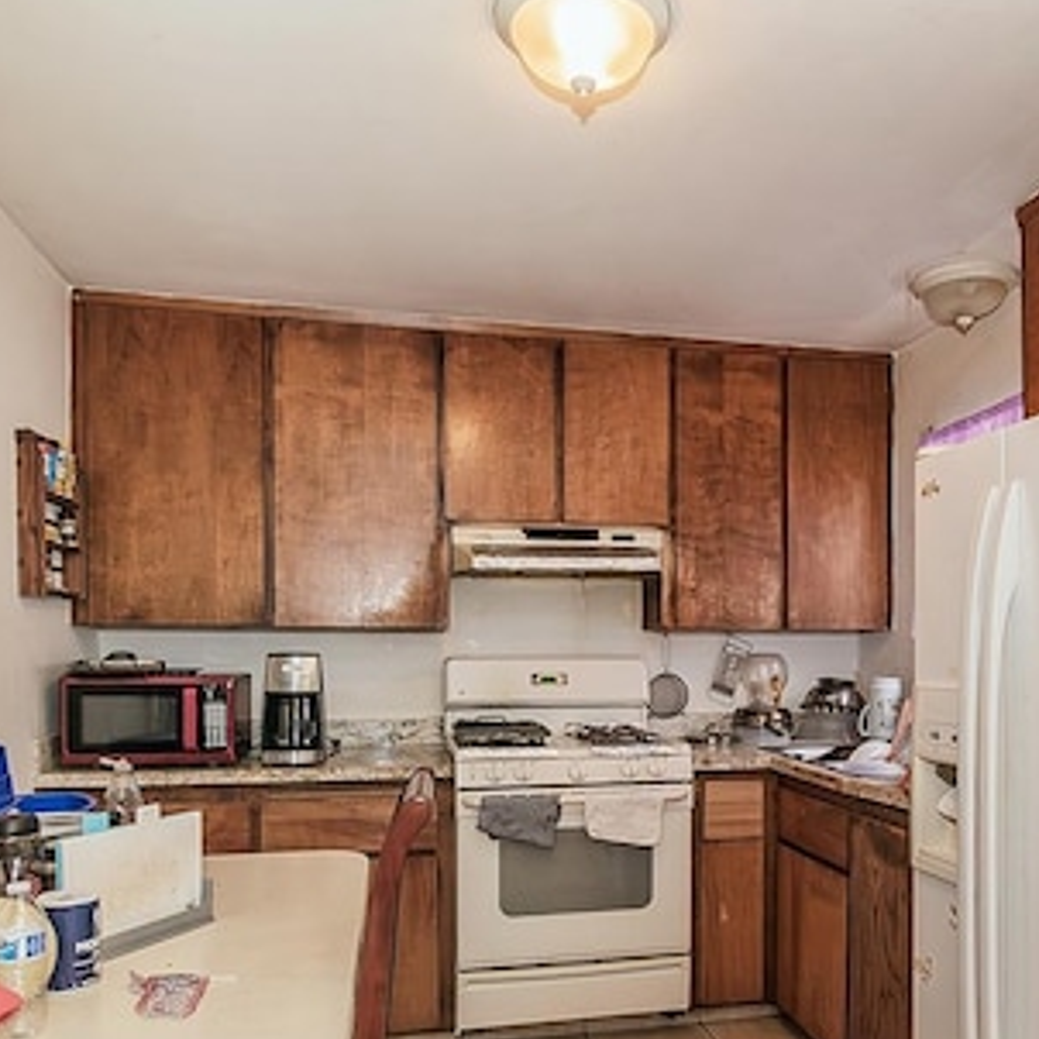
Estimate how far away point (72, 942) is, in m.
1.329
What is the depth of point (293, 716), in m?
3.293
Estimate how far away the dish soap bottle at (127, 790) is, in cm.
171.7
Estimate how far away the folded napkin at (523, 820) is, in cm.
309.6
